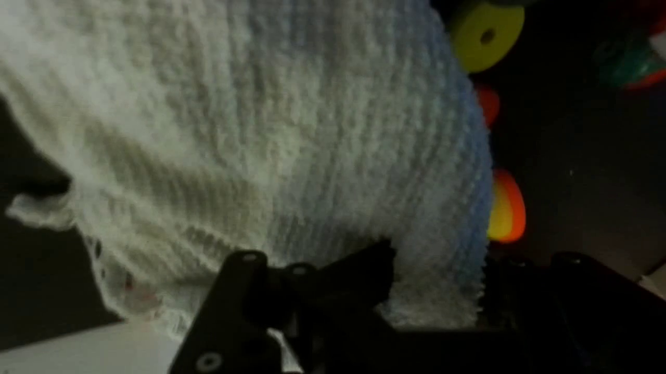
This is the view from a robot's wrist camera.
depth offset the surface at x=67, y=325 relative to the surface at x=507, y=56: 0.044 m
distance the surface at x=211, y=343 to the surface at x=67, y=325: 0.224 m
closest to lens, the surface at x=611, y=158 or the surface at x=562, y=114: the surface at x=562, y=114
